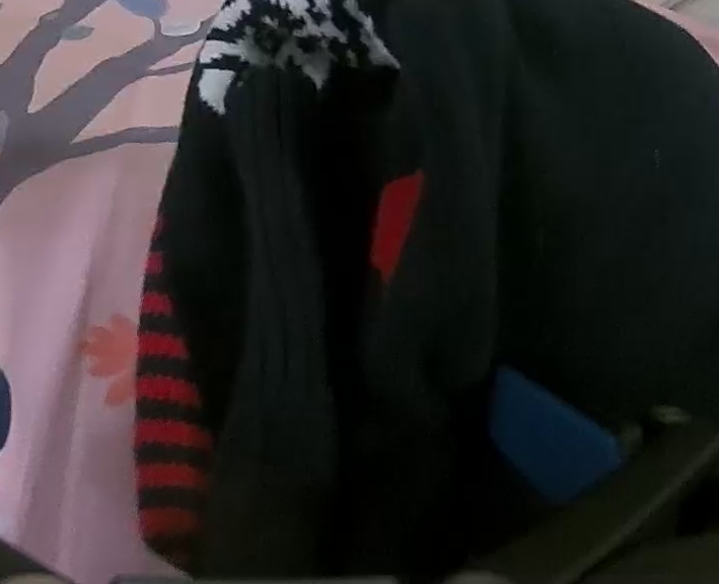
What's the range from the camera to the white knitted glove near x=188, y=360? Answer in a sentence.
The camera can't see the white knitted glove from here.

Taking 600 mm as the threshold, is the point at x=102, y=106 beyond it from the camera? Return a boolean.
false

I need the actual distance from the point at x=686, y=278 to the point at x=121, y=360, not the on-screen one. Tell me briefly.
roughly 141 mm

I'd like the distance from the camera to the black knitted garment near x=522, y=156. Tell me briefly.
137 mm or so.

